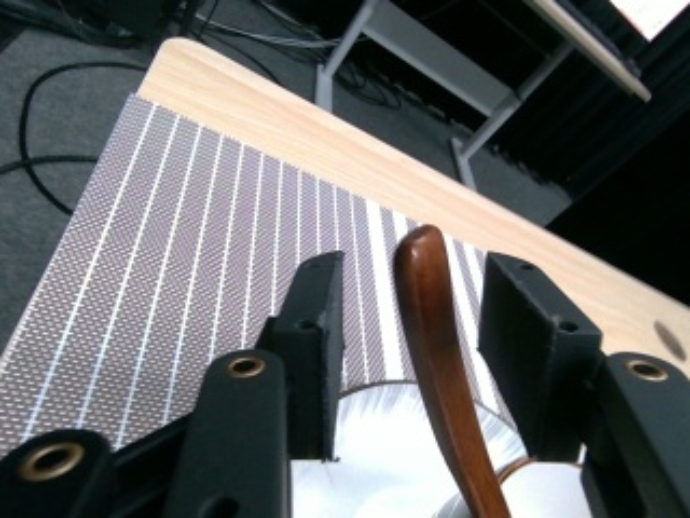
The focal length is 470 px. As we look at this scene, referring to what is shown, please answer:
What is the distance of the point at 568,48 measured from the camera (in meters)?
1.780

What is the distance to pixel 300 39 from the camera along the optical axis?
205.3 centimetres

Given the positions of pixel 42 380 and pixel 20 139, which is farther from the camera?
pixel 20 139

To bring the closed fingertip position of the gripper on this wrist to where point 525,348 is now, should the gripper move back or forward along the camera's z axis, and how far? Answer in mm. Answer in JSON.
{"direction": "back", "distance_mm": 31}

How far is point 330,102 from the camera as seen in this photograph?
71.01 inches

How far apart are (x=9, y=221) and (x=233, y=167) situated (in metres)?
0.846

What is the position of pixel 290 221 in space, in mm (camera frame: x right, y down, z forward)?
(-31, -21, 269)

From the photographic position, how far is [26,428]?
148mm

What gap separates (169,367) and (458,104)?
8.116 ft

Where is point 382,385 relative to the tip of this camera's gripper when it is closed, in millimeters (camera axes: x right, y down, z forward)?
(-1, 43, 75)

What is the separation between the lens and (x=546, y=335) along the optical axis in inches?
2.88

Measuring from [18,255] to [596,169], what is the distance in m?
2.751

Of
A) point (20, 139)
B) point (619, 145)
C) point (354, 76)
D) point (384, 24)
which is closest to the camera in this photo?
point (20, 139)

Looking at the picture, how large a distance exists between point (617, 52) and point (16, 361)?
6.411ft

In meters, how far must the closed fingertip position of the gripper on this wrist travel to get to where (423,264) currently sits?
0.020

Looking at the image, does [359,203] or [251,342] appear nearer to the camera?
[251,342]

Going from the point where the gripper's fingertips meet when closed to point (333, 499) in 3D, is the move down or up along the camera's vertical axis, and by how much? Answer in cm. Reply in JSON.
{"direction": "down", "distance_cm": 8.0}

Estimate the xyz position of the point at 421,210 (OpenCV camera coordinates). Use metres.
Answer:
(0.059, -0.037, 0.358)

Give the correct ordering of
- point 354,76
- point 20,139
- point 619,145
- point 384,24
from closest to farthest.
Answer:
point 20,139, point 384,24, point 354,76, point 619,145

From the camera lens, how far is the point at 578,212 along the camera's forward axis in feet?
5.233

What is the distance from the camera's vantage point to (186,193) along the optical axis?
0.787ft

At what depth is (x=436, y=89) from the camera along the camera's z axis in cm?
235.7

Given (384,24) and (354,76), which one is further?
(354,76)

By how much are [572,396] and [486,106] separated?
217.7 cm

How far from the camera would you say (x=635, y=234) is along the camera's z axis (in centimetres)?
159.5

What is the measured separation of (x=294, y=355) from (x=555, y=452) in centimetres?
4.7

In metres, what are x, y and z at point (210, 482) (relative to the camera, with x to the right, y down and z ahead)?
(-0.014, 0.023, 0.048)
